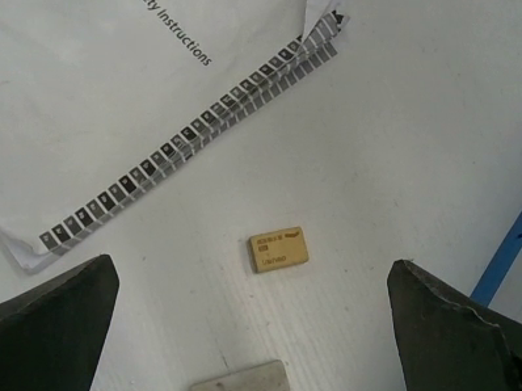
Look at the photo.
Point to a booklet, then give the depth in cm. (88, 62), 32.3 cm
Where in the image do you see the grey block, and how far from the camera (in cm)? (238, 389), 28.8 cm
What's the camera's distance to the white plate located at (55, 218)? No white plate visible
